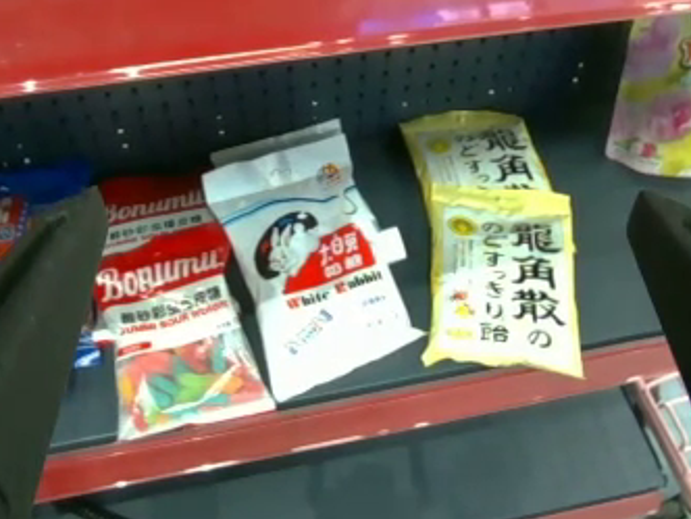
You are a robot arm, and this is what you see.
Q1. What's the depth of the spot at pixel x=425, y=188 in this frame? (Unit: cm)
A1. 68.2 cm

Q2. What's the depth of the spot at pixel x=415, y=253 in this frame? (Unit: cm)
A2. 64.8 cm

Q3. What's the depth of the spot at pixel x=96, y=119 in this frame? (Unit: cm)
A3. 63.9 cm

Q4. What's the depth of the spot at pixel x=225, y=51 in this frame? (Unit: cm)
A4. 23.2 cm

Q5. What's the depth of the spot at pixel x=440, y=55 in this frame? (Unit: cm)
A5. 68.0 cm

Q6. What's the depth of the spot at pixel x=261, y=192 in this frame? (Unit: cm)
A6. 62.2 cm

